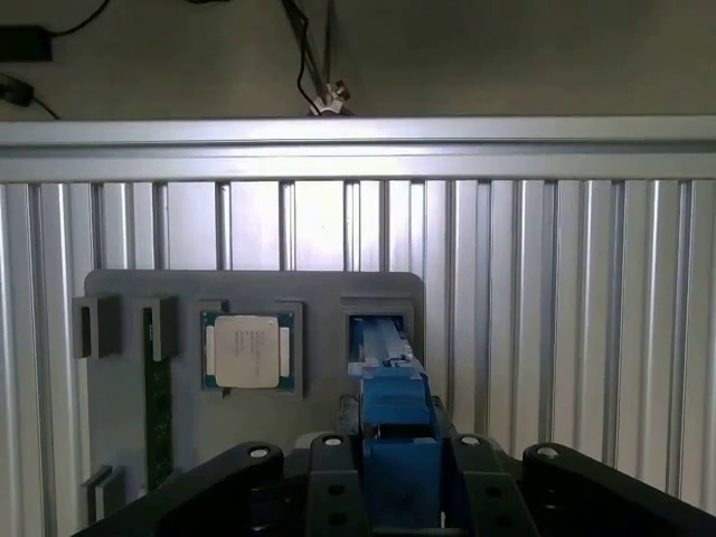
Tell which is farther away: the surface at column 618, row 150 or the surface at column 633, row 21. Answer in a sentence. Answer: The surface at column 633, row 21 is the farther one.
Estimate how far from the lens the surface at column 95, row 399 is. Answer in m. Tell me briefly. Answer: Around 0.270 metres.
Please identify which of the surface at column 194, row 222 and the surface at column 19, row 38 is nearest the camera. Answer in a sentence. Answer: The nearer one is the surface at column 194, row 222.
